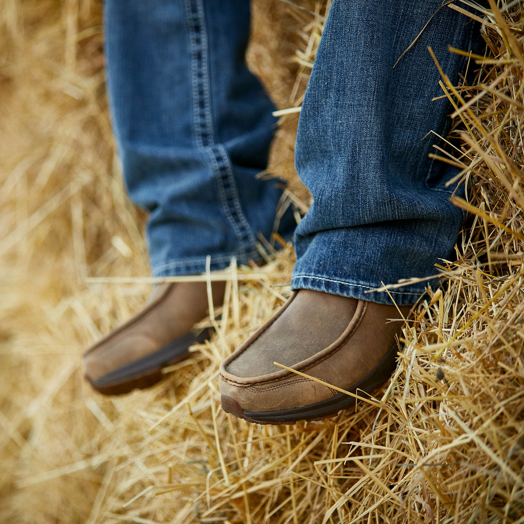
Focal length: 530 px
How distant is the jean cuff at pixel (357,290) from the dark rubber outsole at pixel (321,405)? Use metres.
0.117 m.
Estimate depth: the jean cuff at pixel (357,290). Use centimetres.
51.9 cm.
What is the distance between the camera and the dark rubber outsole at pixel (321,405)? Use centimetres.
50.7 cm.
